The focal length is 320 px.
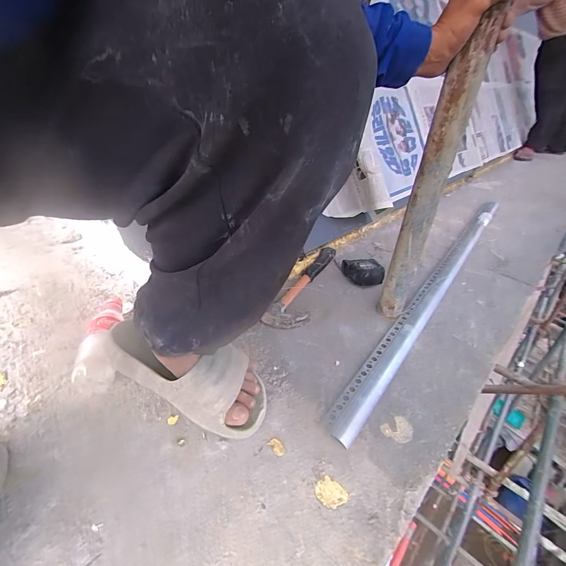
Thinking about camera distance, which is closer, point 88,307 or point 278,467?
point 278,467

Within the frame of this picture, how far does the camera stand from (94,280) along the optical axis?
2.332ft

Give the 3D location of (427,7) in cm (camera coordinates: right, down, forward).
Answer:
(59.7, -114.1, 131.7)

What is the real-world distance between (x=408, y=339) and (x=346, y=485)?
0.955ft

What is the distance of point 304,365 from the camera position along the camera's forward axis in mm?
541

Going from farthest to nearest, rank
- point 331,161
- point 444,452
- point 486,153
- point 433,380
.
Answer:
point 486,153
point 433,380
point 444,452
point 331,161

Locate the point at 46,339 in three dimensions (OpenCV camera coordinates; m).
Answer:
(-0.414, 0.098, 0.556)

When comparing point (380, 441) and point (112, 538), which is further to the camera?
point (380, 441)

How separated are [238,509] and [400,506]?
187 millimetres

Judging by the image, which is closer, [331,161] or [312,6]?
[312,6]

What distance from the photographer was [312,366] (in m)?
0.54

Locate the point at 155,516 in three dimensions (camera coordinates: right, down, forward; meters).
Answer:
(-0.140, 0.257, 0.349)

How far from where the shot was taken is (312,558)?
32.4 centimetres

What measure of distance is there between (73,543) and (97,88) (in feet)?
1.38

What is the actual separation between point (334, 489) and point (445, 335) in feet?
1.27

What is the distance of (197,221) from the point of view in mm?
204

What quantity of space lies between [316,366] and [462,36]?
19.24 inches

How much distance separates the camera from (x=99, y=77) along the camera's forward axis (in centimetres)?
16.1

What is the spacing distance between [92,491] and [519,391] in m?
2.16

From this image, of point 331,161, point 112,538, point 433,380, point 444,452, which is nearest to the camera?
point 331,161

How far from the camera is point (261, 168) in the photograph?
0.15 meters

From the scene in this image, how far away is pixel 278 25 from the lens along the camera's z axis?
0.11 metres

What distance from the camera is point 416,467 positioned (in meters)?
0.41
